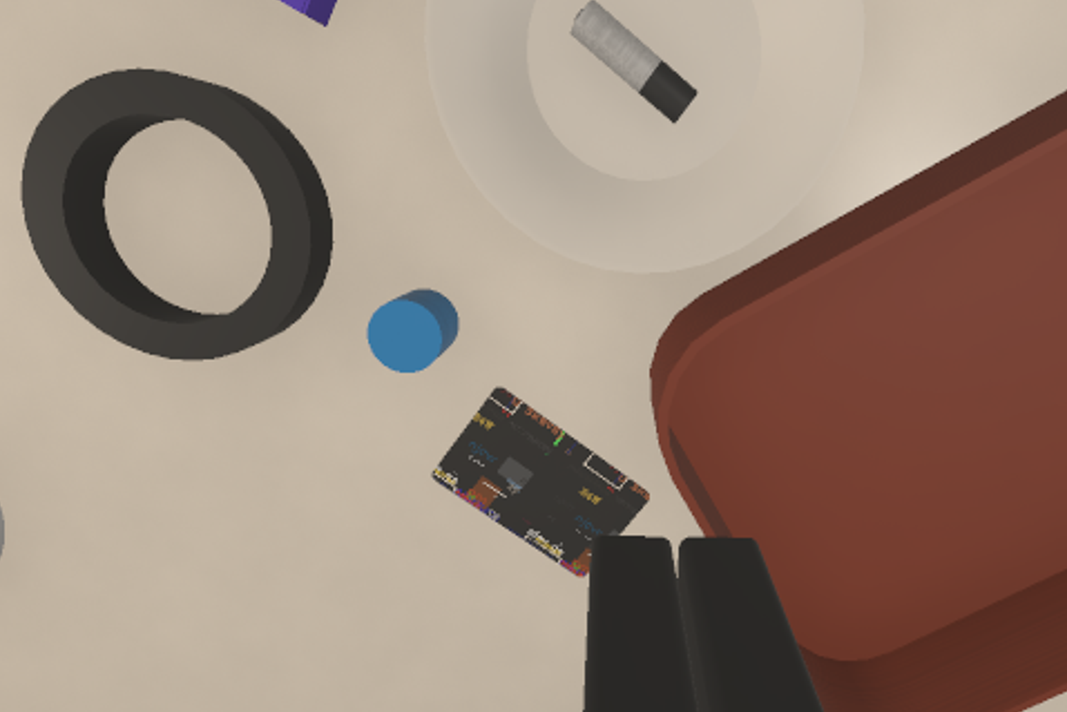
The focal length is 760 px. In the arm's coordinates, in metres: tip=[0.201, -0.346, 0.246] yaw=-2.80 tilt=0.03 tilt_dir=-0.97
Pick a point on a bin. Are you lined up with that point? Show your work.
Bin: pixel (1045, 385)
Going straight down, the gripper lands at: (632, 325)
Offset right in the picture: about 0.181 m
Offset up in the picture: about -0.021 m
Picture right, in the arm's axes = (cos(yaw), sin(yaw)) = (cos(-2.80), sin(-2.80)) = (-0.942, -0.335)
Picture up, in the arm's axes = (-sin(yaw), cos(yaw)) = (0.335, -0.942)
Move = offset right * picture right + offset up * picture up = 0.181 * (-0.942, -0.335) + (-0.021) * (0.335, -0.942) = (-0.178, -0.041) m
Goal = tip + move = (0.201, -0.346) + (-0.178, -0.041) = (0.023, -0.387) m
Distance to move = sqrt((-0.178)^2 + (-0.041)^2) = 0.183 m
Lined up (within 0.02 m)? 0.183 >= 0.02, so no
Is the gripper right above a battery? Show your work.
Battery: pixel (632, 61)
Going straight down, the gripper lands at: (632, 325)
Offset right in the picture: about -0.004 m
Offset up in the picture: about 0.099 m
Picture right, in the arm's axes = (cos(yaw), sin(yaw)) = (cos(-2.80), sin(-2.80)) = (-0.942, -0.335)
Picture up, in the arm's axes = (-sin(yaw), cos(yaw)) = (0.335, -0.942)
Move = offset right * picture right + offset up * picture up = -0.004 * (-0.942, -0.335) + 0.099 * (0.335, -0.942) = (0.037, -0.092) m
Goal = tip + move = (0.201, -0.346) + (0.037, -0.092) = (0.238, -0.438) m
Distance to move = sqrt(0.037^2 + (-0.092)^2) = 0.099 m
Lined up (within 0.02 m)? 0.099 >= 0.02, so no
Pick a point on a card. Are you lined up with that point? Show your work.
Card: pixel (539, 480)
Going straight down, the gripper lands at: (632, 325)
Offset right in the picture: about -0.040 m
Offset up in the picture: about -0.072 m
Picture right, in the arm's axes = (cos(yaw), sin(yaw)) = (cos(-2.80), sin(-2.80)) = (-0.942, -0.335)
Picture up, in the arm's axes = (-sin(yaw), cos(yaw)) = (0.335, -0.942)
Move = offset right * picture right + offset up * picture up = -0.040 * (-0.942, -0.335) + (-0.072) * (0.335, -0.942) = (0.014, 0.081) m
Goal = tip + move = (0.201, -0.346) + (0.014, 0.081) = (0.215, -0.265) m
Distance to move = sqrt(0.014^2 + 0.081^2) = 0.082 m
Lined up (within 0.02 m)? 0.082 >= 0.02, so no
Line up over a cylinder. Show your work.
Cylinder: pixel (414, 331)
Going straight down, the gripper lands at: (632, 325)
Offset right in the picture: about -0.084 m
Offset up in the picture: about 0.001 m
Picture right, in the arm's axes = (cos(yaw), sin(yaw)) = (cos(-2.80), sin(-2.80)) = (-0.942, -0.335)
Picture up, in the arm's axes = (-sin(yaw), cos(yaw)) = (0.335, -0.942)
Move = offset right * picture right + offset up * picture up = -0.084 * (-0.942, -0.335) + 0.001 * (0.335, -0.942) = (0.079, 0.027) m
Goal = tip + move = (0.201, -0.346) + (0.079, 0.027) = (0.280, -0.319) m
Distance to move = sqrt(0.079^2 + 0.027^2) = 0.083 m
Lined up before moving (within 0.02 m)? 0.083 >= 0.02, so no
